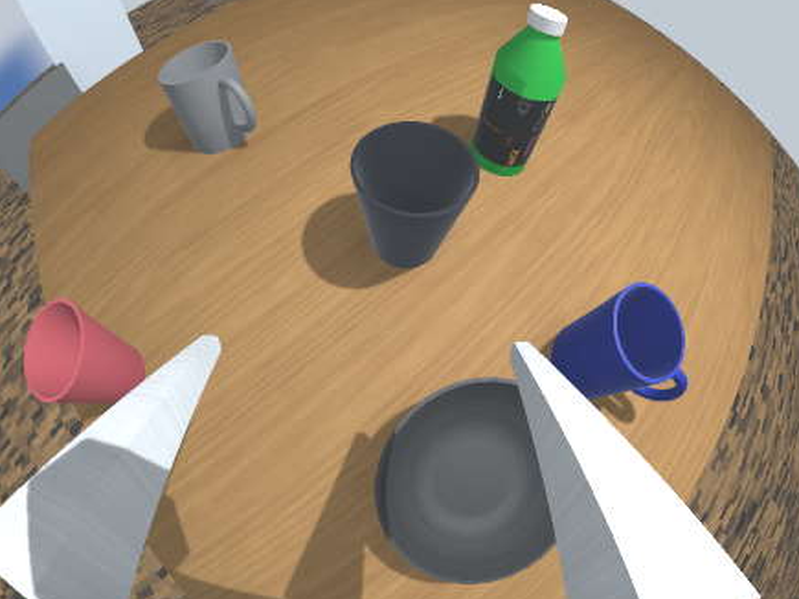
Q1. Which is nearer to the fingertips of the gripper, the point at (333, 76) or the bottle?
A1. bottle

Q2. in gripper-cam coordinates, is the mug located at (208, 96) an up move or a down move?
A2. up

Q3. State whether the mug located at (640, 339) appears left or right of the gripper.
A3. right

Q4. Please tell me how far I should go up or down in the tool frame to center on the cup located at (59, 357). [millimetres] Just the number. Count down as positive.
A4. +67

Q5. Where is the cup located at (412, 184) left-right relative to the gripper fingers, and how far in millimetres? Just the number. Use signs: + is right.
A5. +27

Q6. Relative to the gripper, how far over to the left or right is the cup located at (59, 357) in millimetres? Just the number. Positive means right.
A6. -253

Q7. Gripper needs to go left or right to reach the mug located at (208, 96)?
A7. left

